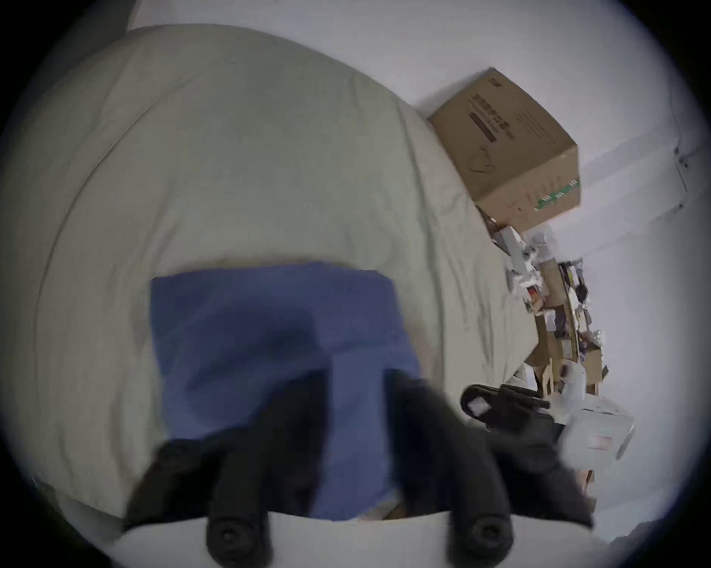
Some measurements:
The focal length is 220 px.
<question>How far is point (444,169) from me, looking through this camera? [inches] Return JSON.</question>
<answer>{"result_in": 23.7}</answer>
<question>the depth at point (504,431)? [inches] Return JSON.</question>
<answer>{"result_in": 6.0}</answer>
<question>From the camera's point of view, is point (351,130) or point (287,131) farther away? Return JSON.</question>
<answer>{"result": "point (351,130)"}</answer>
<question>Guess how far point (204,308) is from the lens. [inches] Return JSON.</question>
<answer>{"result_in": 5.1}</answer>
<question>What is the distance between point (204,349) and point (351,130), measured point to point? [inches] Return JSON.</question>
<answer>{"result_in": 16.3}</answer>
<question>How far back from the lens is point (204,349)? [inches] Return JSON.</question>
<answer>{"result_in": 4.8}</answer>
